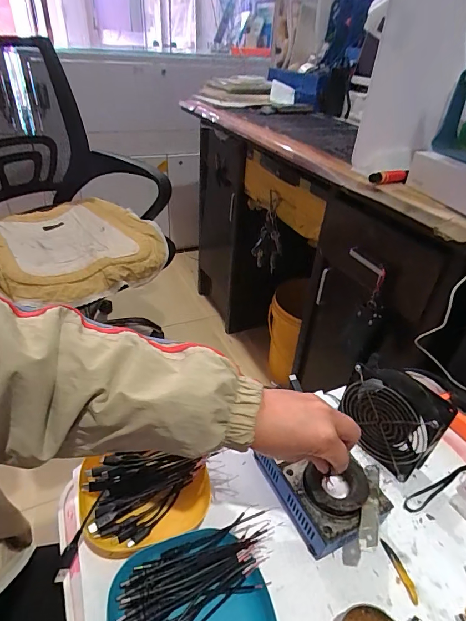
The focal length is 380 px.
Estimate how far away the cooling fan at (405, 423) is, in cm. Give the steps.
Endpoints: (347, 386), (433, 450)
True size ≈ 14.1 cm
Apparent size = √((433 - 347)² + (450 - 386)²) = 107 px
Distance from the camera = focal length · true size / apparent size = 380 · 14.1 / 107 = 50.1 cm
